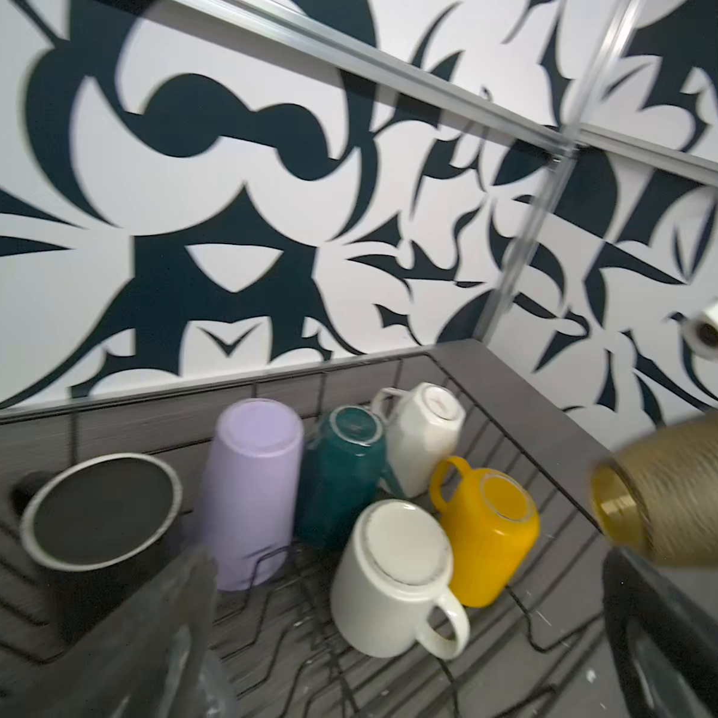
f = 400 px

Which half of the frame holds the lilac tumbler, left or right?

Left.

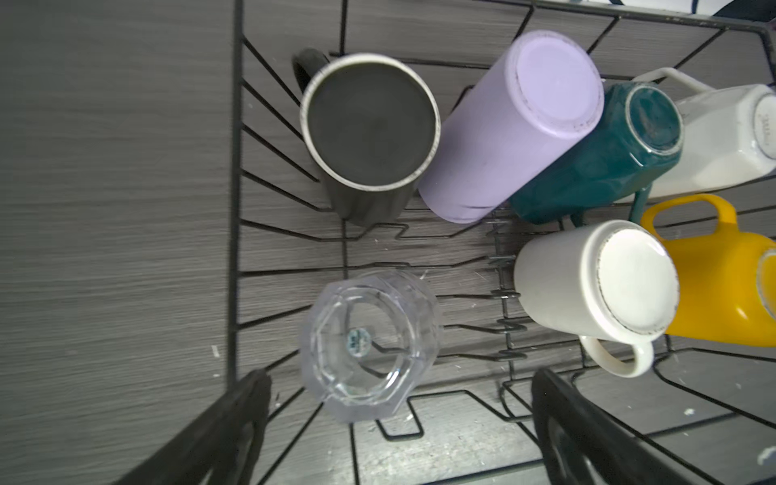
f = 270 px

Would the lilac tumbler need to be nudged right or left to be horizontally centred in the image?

Left.

